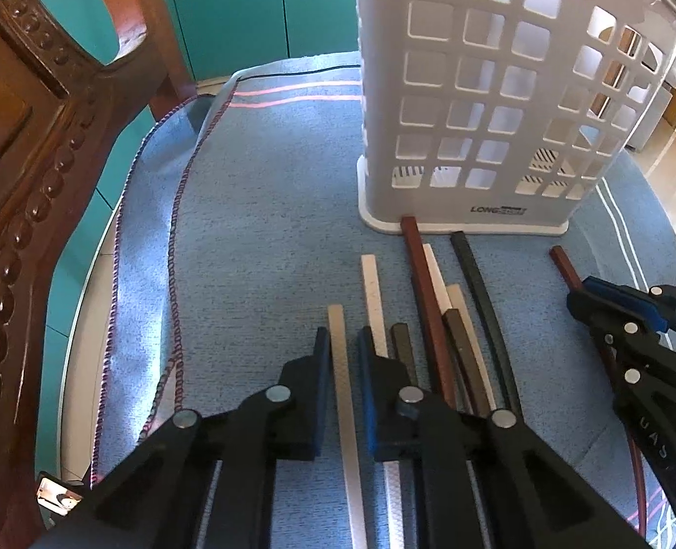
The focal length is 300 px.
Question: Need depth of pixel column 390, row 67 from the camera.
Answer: I'd say 7.9 cm.

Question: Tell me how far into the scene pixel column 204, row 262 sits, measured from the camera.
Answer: Estimated at 13.6 cm.

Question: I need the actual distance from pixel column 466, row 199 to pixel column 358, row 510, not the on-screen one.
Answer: Roughly 14.7 cm.

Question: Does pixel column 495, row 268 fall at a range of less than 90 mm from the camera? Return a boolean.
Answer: False

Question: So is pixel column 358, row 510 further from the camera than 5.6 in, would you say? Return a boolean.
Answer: False

